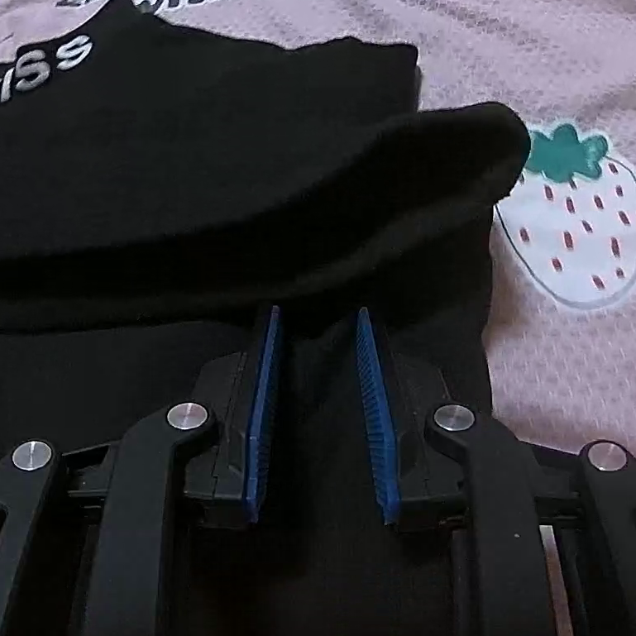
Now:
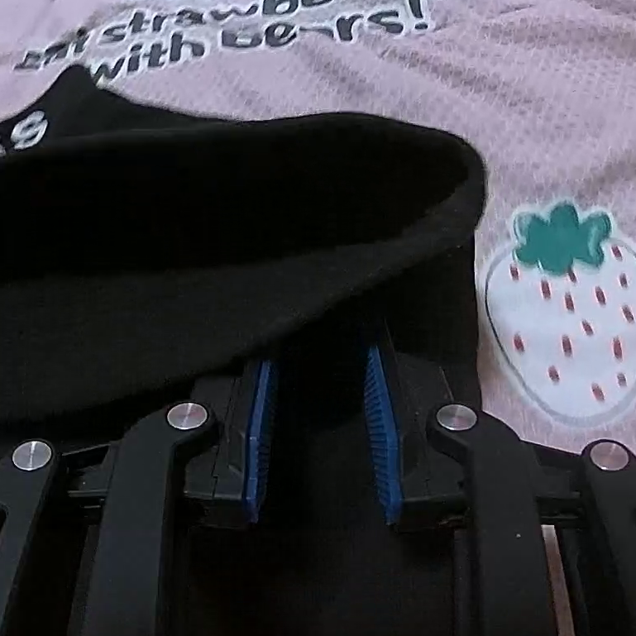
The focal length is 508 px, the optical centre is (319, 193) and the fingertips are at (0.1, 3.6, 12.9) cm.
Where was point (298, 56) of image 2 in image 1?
out of view
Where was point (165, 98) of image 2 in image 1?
[205, 26]
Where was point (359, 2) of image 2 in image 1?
out of view
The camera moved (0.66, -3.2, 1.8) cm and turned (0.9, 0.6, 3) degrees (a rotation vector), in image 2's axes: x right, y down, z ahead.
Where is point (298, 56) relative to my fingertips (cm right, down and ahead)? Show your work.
Same point in image 1: out of view, so can't triangulate
Depth ≈ 22.1 cm
Right of the camera = (x - centre x) · depth / focal length = (298 - 319) · 22.1 / 508 = -0.9 cm
Down from the camera = (y - centre y) · depth / focal length = (56 - 193) · 22.1 / 508 = -6.0 cm
Offset = (right, down, depth) - fingertips = (-0.9, -6.0, 22.1) - (0.1, 3.6, 12.9) = (-1.0, -9.6, 9.2) cm
Between the fingers? no
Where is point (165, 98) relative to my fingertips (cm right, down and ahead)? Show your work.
Same point in image 1: (205, 26)
Lens distortion: too large to triangulate
Depth ≈ 21.9 cm
Right of the camera ≈ -6.9 cm
Down from the camera ≈ -4.3 cm
Offset = (right, down, depth) - fingertips = (-6.9, -4.3, 21.9) - (0.1, 3.6, 12.9) = (-7.0, -7.9, 9.0) cm
Between the fingers? no
